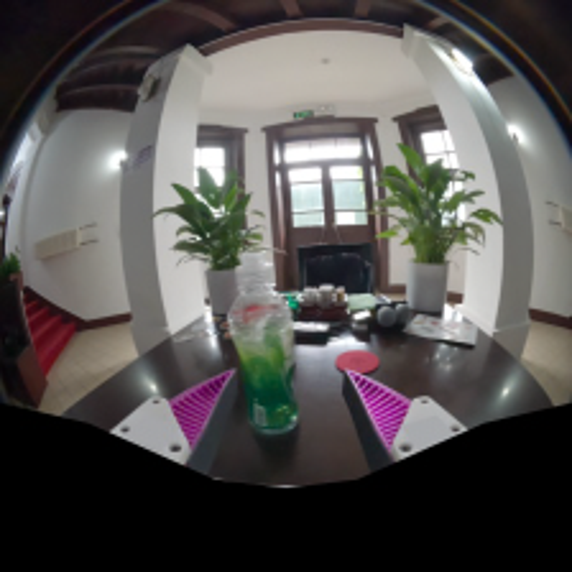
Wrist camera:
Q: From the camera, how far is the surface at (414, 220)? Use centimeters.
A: 61.2
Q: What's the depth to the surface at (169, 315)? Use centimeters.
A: 131.1
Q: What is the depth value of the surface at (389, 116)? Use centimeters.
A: 237.0
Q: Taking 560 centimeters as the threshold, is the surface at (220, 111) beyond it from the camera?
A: no
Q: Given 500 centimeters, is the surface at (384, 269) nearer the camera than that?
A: yes
